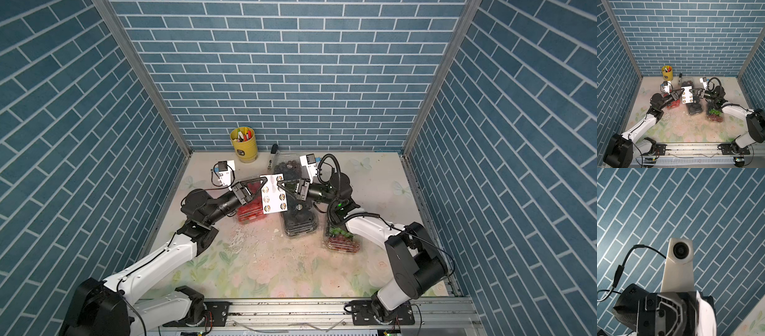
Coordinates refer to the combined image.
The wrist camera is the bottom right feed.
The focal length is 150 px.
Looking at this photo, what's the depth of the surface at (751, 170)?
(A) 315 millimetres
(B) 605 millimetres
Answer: B
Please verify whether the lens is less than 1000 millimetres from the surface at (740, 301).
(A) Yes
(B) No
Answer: A
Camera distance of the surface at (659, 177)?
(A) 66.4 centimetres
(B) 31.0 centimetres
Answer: A
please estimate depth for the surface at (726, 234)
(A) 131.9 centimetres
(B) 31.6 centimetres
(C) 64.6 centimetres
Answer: C
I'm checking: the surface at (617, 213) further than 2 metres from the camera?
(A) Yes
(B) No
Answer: B
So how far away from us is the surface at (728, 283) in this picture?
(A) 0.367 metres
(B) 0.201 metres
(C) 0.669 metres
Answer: C
